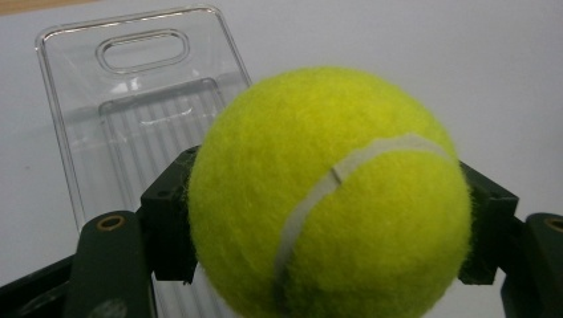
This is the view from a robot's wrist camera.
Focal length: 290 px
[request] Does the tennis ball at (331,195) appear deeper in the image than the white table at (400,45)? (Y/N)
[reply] N
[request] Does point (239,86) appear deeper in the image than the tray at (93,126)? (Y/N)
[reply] Y
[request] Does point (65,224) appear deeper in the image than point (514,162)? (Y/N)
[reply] N
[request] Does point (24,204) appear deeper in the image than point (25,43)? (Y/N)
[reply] N
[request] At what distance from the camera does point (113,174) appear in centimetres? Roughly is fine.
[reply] 21 centimeters
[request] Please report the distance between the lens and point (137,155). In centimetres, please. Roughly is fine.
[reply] 22 centimeters
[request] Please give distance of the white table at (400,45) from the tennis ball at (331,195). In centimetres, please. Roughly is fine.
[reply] 31 centimeters
